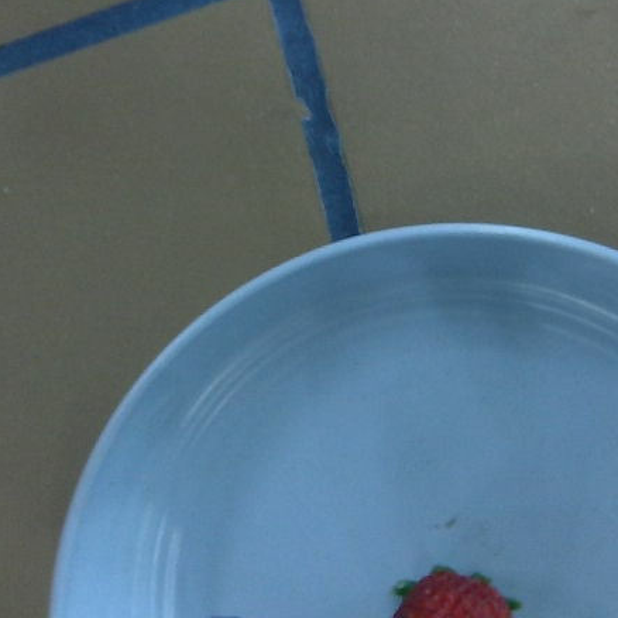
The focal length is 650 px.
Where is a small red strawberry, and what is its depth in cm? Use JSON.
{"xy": [445, 593], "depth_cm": 16.7}
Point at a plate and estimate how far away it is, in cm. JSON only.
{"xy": [524, 407], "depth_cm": 17.0}
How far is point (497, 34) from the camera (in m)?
0.181
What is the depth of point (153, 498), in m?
0.172
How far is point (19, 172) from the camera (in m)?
0.199
